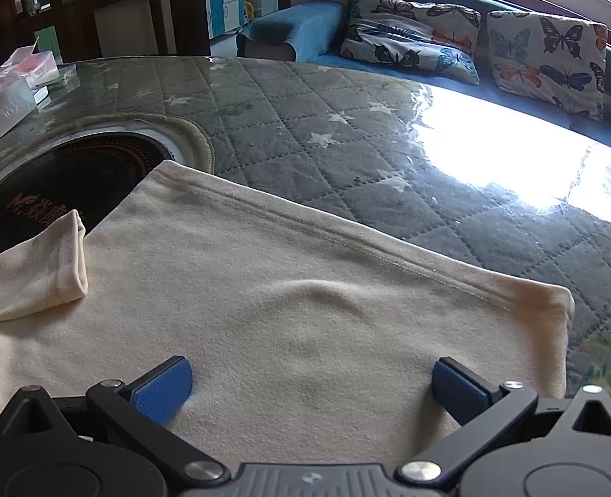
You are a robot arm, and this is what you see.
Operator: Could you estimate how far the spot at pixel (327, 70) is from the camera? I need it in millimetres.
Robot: The spot at pixel (327, 70) sits about 415 mm away.
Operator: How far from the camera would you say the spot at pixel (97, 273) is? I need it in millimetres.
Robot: It's 188 mm away.
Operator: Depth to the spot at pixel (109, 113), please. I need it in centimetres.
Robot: Roughly 35.6 cm from the viewpoint.
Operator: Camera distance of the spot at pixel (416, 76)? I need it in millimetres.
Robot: Looks like 1279 mm.
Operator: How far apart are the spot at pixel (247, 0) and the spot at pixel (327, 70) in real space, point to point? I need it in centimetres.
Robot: I'd say 381.7 cm.
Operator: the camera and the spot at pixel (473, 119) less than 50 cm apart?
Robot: Yes.
